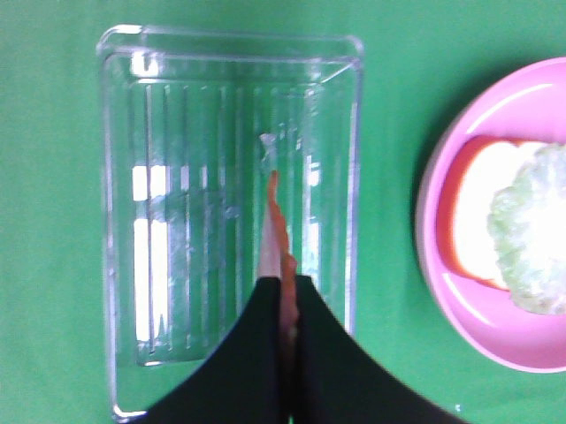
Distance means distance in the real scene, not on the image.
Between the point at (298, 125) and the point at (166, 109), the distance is 0.082 m.
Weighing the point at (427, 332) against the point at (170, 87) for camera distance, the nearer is the point at (170, 87).
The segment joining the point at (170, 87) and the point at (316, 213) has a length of 0.120 m.
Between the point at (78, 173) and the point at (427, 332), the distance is 0.256 m.
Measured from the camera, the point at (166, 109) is 0.262 m away.
